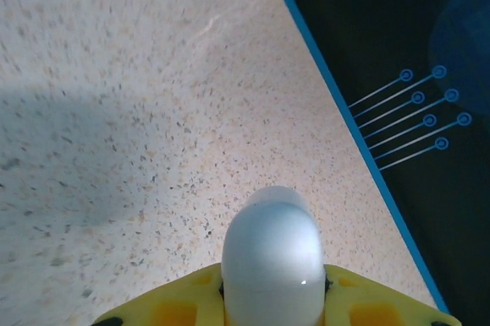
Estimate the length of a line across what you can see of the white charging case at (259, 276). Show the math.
Physical size ≈ 2.1 cm
Opposite edges: (222, 276), (325, 276)
Size in pixels = 325 − 222 = 103 px
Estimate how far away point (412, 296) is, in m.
0.390
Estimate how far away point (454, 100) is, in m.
0.447
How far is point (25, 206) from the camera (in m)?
0.131
